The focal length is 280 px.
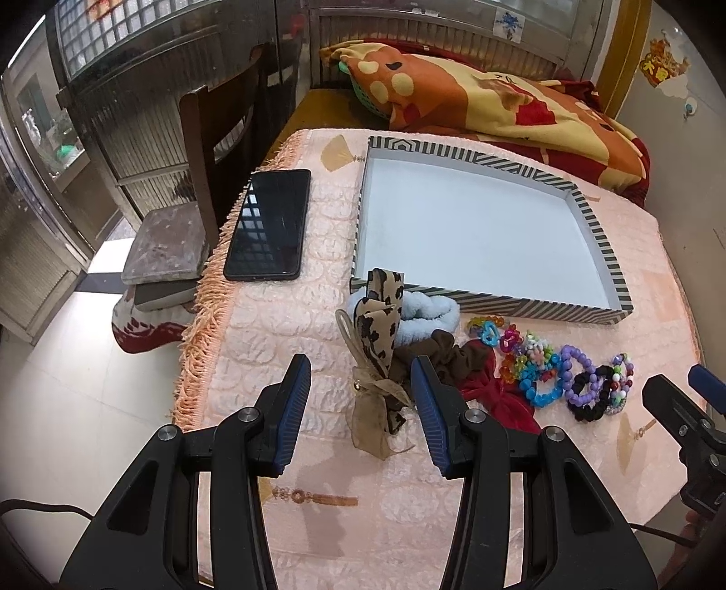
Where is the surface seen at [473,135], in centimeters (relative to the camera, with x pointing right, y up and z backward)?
(17.6, 25.1, -35.5)

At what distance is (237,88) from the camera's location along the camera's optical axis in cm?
31.7

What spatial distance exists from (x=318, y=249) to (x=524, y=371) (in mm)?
216

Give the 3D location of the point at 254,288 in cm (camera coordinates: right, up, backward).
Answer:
(-9.4, 0.8, -24.0)

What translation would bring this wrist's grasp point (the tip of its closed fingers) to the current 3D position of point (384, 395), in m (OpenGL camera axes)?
(0.016, -0.026, -0.035)

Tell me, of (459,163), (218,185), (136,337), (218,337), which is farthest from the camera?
(136,337)

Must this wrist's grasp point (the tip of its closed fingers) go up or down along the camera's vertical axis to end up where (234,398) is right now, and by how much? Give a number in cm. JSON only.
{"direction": "down", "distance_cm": 4.4}

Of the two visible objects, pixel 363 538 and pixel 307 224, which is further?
pixel 307 224

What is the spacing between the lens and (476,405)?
0.197m

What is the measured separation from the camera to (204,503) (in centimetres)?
14.6

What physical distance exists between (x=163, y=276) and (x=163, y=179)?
466mm

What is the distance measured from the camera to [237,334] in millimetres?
218

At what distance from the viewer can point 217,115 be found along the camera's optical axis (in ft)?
0.975

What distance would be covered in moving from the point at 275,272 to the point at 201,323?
0.083 metres

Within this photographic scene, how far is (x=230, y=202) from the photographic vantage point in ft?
1.478

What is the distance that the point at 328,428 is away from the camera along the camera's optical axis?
0.618ft

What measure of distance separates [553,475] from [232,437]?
88 millimetres

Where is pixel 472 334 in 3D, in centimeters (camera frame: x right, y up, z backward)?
(9.8, -3.2, -22.6)

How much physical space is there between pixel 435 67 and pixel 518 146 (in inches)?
7.31

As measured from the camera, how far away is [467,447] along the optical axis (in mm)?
68

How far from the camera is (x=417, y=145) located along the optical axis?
328 mm

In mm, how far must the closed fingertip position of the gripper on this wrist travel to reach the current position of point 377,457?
91

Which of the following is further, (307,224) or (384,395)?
(307,224)

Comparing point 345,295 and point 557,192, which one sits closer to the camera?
point 345,295

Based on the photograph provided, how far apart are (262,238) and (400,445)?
0.732ft

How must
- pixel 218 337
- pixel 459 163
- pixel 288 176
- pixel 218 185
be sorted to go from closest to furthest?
1. pixel 218 337
2. pixel 288 176
3. pixel 459 163
4. pixel 218 185

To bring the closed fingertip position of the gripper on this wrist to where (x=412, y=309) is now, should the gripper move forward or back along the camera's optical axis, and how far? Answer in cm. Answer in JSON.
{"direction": "forward", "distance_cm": 6.4}
